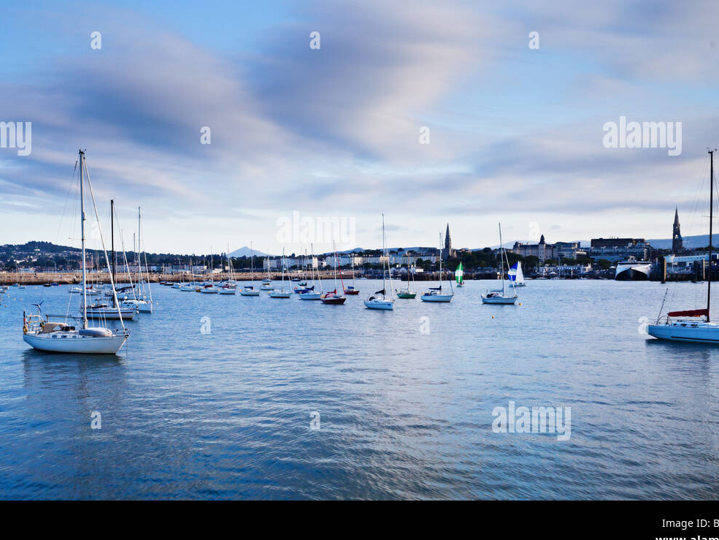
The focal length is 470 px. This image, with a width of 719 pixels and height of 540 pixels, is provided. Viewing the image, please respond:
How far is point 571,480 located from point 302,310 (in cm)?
6445

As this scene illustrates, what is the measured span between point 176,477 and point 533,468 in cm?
1082

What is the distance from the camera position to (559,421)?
2014cm

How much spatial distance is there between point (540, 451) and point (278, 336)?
3195 cm

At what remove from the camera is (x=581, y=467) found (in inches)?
607

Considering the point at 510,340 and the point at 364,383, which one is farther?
the point at 510,340

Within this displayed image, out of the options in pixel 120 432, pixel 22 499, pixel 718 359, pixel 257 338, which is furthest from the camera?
pixel 257 338

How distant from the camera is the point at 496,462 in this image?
1555cm

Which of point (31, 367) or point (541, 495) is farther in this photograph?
point (31, 367)

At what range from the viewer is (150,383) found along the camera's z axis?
25.2 m

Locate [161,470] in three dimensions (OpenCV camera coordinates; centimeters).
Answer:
(-605, 611, 1398)

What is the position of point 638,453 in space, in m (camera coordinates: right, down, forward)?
(9.23, 6.14, 16.83)

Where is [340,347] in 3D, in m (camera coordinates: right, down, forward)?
(-1.67, 6.39, 38.95)

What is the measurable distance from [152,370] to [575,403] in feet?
77.5

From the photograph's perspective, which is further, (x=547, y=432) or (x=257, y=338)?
(x=257, y=338)

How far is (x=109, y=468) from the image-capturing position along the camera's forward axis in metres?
14.1

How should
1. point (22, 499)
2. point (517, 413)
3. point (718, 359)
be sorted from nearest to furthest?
1. point (22, 499)
2. point (517, 413)
3. point (718, 359)

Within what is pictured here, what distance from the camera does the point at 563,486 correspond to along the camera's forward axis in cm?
1401

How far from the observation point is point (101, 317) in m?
56.9

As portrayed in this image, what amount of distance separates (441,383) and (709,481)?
1304cm

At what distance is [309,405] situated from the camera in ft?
70.4

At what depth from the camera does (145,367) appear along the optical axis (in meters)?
29.5
